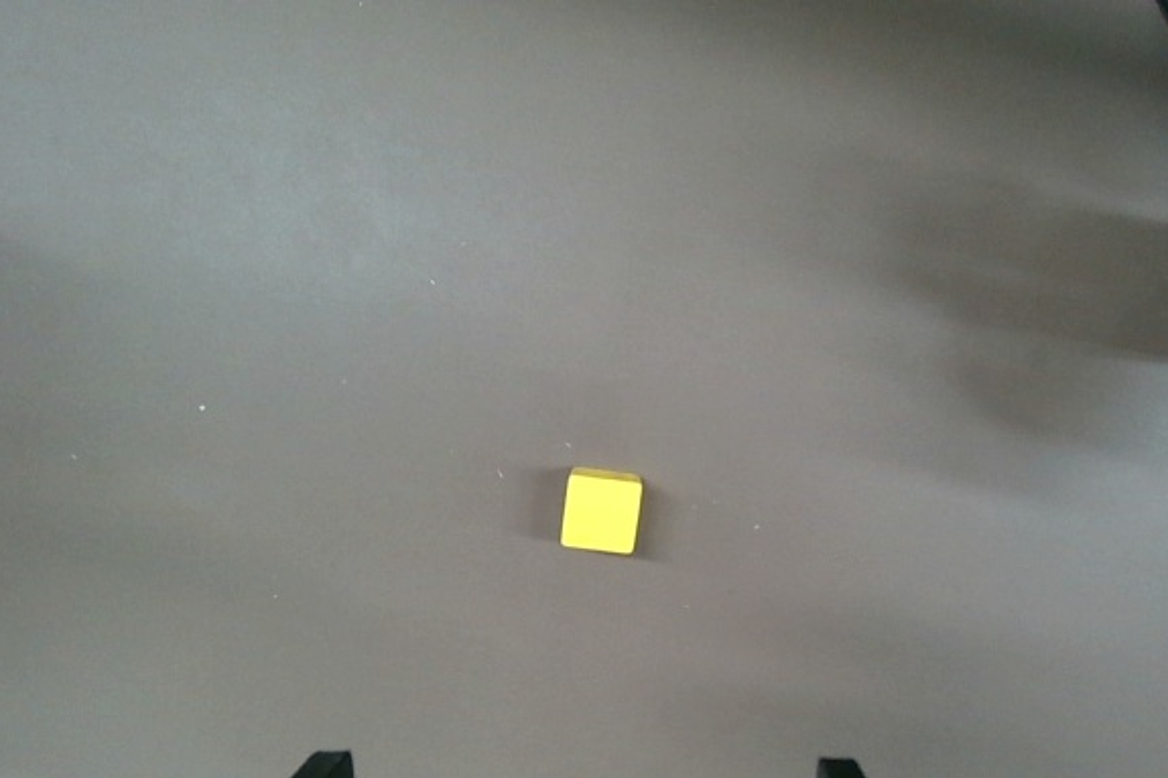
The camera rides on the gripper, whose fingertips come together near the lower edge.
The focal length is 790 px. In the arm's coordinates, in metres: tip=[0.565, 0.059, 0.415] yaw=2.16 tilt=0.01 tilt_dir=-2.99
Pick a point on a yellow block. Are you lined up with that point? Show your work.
Yellow block: at (602, 506)
Going straight down, the gripper lands at: (622, 518)
Gap right in the image ~ -0.012 m
Gap up in the image ~ 0.008 m
Image right, in the arm's axes = (cos(yaw), sin(yaw)) = (cos(2.16), sin(2.16)) = (-0.556, 0.831)
Image up, in the arm's axes = (-sin(yaw), cos(yaw)) = (-0.831, -0.556)
Move = gap right * image right + gap up * image up = -0.012 * (-0.556, 0.831) + 0.008 * (-0.831, -0.556) = (0.000, -0.014) m
Target = tip + move = (0.565, 0.059) + (0.000, -0.014) = (0.565, 0.045) m
Distance to move = sqrt(0.000**2 + (-0.014)**2) = 0.014 m
Lined up (within 0.02 m)? 0.014 < 0.02, so yes
